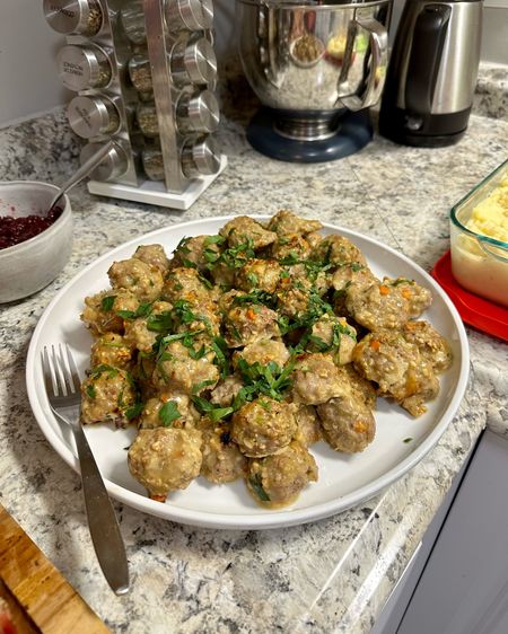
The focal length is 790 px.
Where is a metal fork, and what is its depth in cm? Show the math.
Location: (89, 470)
Endpoints: (51, 346), (123, 592)
Size in pixels = √((123 - 51)² + (592 - 346)²) = 256 px
Actual size ≈ 17.2 cm
Depth = focal length × actual size / size in pixels = 790 × 17.2 / 256 = 53.1 cm
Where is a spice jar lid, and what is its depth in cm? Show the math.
Location: (84, 68)
Endpoints: (57, 60), (110, 76)
Size in pixels = √((110 - 57)² + (76 - 60)²) = 55 px
Actual size ≈ 5.3 cm
Depth = focal length × actual size / size in pixels = 790 × 5.3 / 55 = 76.1 cm
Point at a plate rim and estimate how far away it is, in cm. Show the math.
Location: (279, 516)
Endpoints: (32, 404), (455, 411)
Size in pixels = √((455 - 32)² + (411 - 404)²) = 423 px
Actual size ≈ 28.0 cm
Depth = focal length × actual size / size in pixels = 790 × 28.0 / 423 = 52.3 cm
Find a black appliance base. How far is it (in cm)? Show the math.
Location: (314, 148)
Endpoints: (247, 139), (371, 138)
Size in pixels = √((371 - 247)² + (139 - 138)²) = 124 px
Actual size ≈ 15.9 cm
Depth = focal length × actual size / size in pixels = 790 × 15.9 / 124 = 101.3 cm
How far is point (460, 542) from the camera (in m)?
0.75
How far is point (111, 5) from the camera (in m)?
0.74
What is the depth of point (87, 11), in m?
0.72
